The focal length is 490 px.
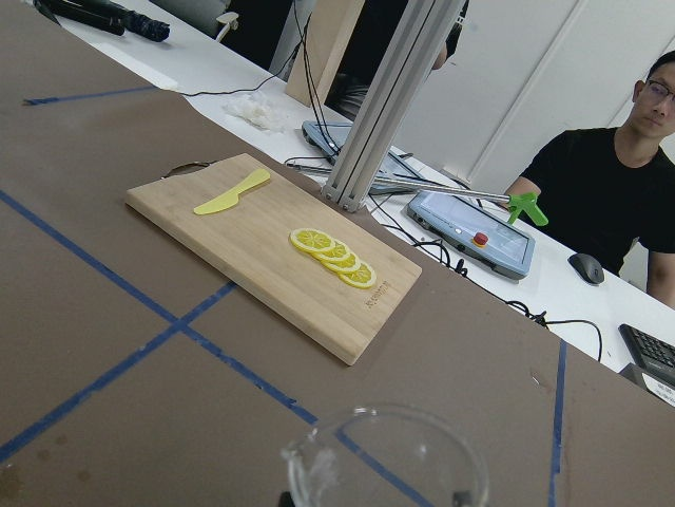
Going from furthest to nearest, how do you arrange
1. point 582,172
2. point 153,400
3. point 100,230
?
point 582,172 > point 100,230 > point 153,400

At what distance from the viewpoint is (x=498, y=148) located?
2.50m

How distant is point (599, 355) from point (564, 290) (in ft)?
0.68

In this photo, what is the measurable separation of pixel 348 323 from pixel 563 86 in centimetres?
220.1

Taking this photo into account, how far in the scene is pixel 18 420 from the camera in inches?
13.56

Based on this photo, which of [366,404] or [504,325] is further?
[504,325]

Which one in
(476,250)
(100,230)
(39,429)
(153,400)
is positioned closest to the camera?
(39,429)

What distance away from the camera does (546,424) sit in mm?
570

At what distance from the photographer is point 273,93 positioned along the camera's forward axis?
1387 millimetres

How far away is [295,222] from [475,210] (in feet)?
2.22

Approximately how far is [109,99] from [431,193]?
28.70 inches

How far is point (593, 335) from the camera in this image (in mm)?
1006

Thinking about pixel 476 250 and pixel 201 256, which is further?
pixel 476 250

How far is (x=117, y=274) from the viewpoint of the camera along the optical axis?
48.8 centimetres

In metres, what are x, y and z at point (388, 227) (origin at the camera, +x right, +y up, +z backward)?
(0.104, 0.051, -1.018)

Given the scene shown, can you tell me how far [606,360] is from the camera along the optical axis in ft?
3.11

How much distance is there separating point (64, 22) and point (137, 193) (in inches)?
35.18

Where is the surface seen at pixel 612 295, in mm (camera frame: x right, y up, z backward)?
(681, -108, -1213)

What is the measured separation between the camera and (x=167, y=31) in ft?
4.39

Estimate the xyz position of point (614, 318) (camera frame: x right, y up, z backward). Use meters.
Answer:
(0.630, -0.152, -1.113)

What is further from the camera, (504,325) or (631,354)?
(631,354)

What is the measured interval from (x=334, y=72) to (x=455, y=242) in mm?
681

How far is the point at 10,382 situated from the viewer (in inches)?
14.26
